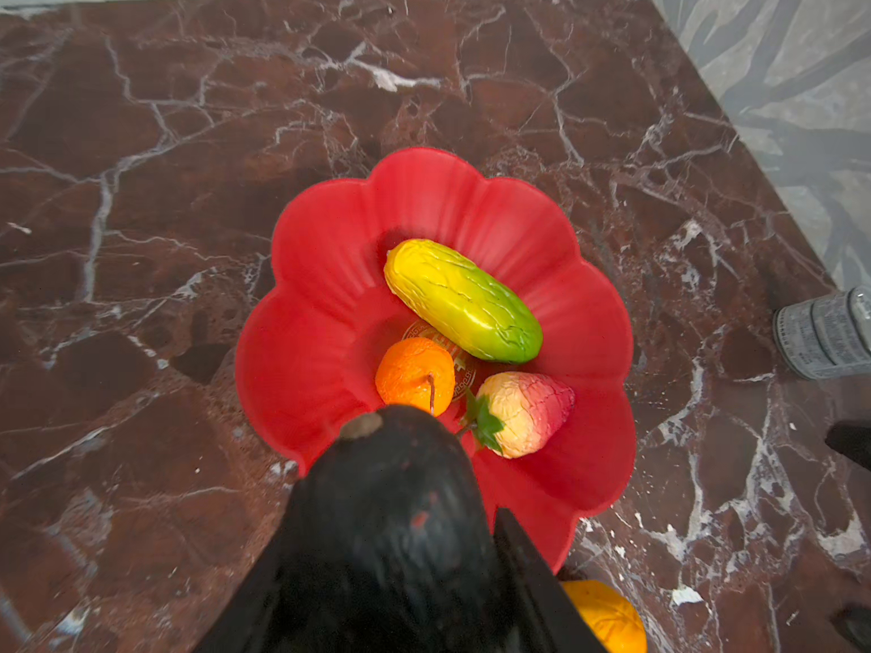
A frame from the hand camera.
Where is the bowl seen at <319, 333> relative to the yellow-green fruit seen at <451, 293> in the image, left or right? left
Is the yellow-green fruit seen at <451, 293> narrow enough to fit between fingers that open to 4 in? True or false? True.
